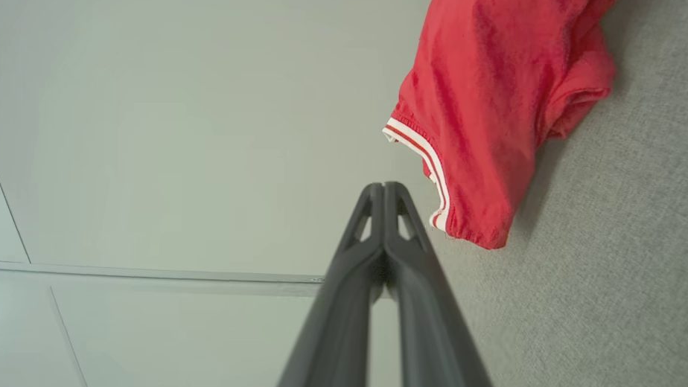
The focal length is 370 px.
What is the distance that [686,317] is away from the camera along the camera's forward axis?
0.375 feet

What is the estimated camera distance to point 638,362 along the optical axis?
0.132 m

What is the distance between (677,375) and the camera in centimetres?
11.9

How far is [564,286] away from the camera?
0.541 ft

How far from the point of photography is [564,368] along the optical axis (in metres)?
0.167

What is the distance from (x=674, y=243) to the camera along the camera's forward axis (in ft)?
0.381

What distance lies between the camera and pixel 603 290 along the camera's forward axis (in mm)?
145

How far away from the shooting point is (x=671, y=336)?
12.0 cm

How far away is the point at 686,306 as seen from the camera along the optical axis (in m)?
0.114
